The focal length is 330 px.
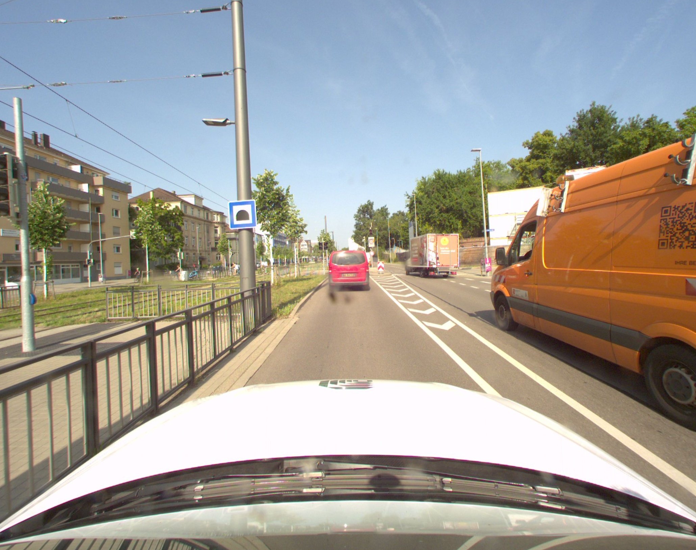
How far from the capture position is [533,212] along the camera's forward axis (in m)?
5.49

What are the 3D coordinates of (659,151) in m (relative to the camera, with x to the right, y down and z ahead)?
(3.04, -1.19, 3.20)

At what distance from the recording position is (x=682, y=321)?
2.92 metres

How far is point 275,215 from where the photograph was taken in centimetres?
1689

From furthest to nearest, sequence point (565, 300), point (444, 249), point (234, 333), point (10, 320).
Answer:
point (444, 249), point (10, 320), point (234, 333), point (565, 300)

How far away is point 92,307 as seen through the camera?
43.6ft

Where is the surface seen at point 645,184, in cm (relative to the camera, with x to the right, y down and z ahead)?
(299, -90, 331)

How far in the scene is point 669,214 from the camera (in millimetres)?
3017

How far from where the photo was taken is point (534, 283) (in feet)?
17.5

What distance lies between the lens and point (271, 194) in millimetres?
16518

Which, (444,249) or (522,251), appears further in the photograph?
(444,249)

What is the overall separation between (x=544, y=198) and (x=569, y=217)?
0.56 m

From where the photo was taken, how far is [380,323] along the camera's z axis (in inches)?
294

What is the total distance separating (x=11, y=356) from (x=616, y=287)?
902 centimetres

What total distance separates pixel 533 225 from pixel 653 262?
107 inches

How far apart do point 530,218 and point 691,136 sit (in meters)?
2.66

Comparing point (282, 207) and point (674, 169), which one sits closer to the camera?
point (674, 169)

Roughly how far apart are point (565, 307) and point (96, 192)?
59976 mm

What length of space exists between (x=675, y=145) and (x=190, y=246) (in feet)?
276

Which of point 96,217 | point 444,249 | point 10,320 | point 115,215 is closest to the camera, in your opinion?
point 10,320

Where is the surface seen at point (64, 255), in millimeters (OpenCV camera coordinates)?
(-35757, -2394, 40381)

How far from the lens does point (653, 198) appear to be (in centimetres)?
321

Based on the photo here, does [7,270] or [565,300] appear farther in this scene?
[7,270]
